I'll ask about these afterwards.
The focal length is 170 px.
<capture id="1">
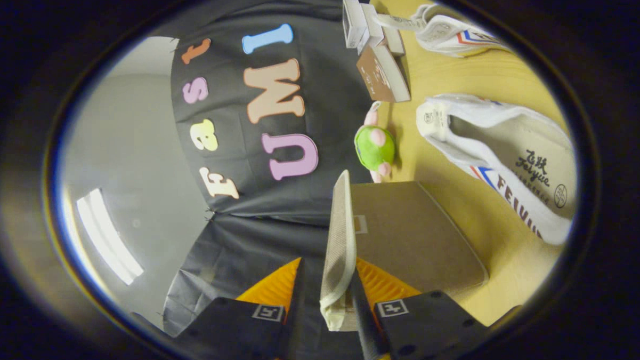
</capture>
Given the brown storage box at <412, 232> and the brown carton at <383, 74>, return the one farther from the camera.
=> the brown carton
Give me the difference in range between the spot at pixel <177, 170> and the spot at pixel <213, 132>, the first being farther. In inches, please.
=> 11.4in
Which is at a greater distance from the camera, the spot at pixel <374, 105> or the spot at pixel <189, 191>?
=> the spot at pixel <189, 191>
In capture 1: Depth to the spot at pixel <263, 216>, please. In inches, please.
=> 52.8in
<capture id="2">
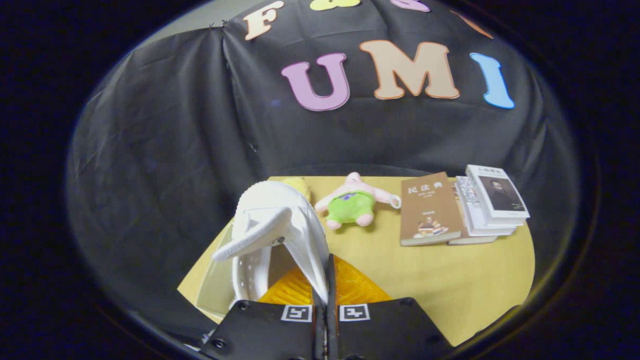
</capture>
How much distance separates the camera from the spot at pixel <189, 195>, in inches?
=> 27.8in
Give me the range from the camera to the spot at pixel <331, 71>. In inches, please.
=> 25.2in
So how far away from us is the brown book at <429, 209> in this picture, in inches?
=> 15.9in
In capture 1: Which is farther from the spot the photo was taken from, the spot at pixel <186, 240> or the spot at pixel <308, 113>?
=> the spot at pixel <186, 240>
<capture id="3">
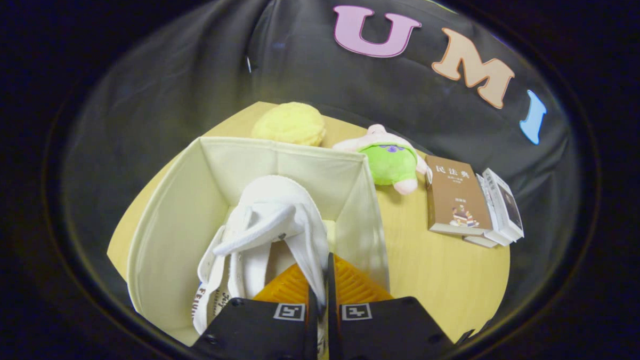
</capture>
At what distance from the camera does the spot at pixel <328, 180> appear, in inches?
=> 8.0in
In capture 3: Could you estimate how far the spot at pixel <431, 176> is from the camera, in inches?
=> 15.0in
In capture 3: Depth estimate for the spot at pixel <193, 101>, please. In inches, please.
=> 19.8in
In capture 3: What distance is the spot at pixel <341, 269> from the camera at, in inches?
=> 4.4in
